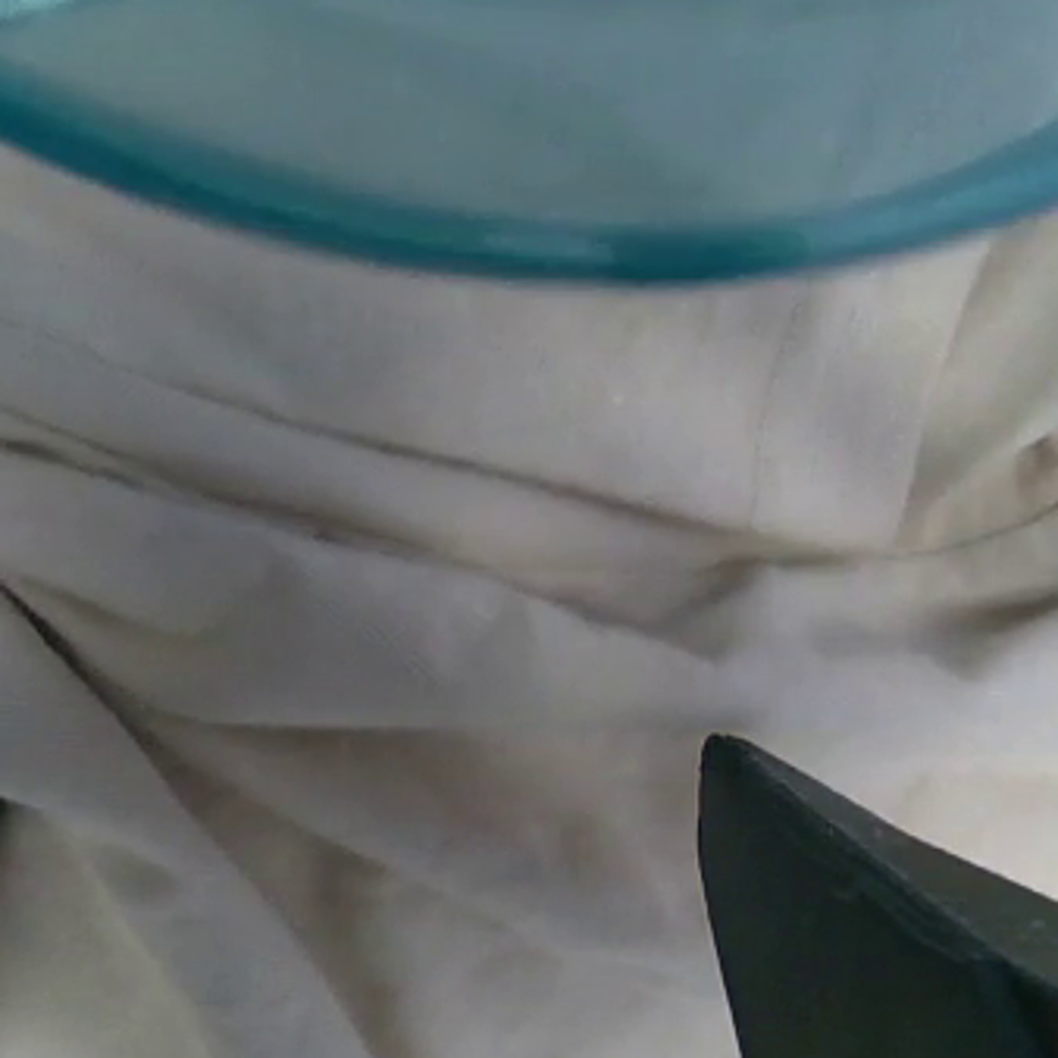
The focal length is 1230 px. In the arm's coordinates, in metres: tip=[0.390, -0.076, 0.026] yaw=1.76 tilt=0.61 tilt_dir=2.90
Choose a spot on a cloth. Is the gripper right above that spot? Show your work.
Cloth: pixel (336, 596)
Where the gripper would land: (328, 734)
Gap right in the picture ≈ 0.001 m
Gap up in the picture ≈ 0.018 m
Picture right, in the arm's axes = (cos(yaw), sin(yaw)) = (cos(1.76), sin(1.76)) = (-0.188, 0.982)
Picture up, in the arm's axes = (-sin(yaw), cos(yaw)) = (-0.982, -0.188)
Move = gap right × picture right + gap up × picture up = 0.001 × (-0.188, 0.982) + 0.018 × (-0.982, -0.188) = (-0.018, -0.002) m
Target = tip + move = (0.390, -0.076) + (-0.018, -0.002) = (0.372, -0.078) m
Length of the move = √((-0.018)² + (-0.002)²) = 0.018 m
Lined up (within 0.02 m)? 0.018 < 0.02, so yes
